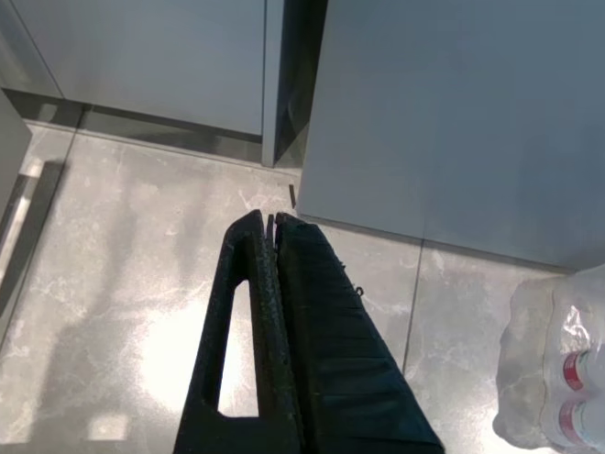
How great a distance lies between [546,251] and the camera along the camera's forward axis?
0.874m

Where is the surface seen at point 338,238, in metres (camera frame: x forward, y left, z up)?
(0.944, -0.052, -0.020)

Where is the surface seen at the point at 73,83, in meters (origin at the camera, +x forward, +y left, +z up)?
(0.845, 0.343, 0.215)

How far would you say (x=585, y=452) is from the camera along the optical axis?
32.85 inches

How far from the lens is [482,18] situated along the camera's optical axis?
0.503m

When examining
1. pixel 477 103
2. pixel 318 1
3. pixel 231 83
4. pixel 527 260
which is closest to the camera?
pixel 477 103

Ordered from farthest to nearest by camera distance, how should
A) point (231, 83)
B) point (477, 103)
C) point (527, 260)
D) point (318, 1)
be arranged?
point (527, 260)
point (231, 83)
point (318, 1)
point (477, 103)

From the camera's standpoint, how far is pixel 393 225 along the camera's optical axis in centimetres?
90.1

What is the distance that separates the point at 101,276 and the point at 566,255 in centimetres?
68.7

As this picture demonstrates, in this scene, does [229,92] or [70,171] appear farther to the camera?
[70,171]

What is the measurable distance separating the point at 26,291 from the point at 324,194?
0.490 m

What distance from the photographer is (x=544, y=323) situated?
915 mm

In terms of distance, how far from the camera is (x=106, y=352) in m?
0.859

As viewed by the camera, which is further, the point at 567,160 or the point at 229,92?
the point at 229,92

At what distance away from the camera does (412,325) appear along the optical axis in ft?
2.977

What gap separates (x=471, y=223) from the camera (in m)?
0.844

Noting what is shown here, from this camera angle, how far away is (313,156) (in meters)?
0.760

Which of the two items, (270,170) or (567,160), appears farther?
(270,170)

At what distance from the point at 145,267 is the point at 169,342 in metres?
0.126

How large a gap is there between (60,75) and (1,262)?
0.314 meters

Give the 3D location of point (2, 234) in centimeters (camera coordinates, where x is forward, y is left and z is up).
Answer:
(90.3, 49.3, -1.1)

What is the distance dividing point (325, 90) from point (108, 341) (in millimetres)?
509

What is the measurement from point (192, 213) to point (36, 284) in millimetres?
275
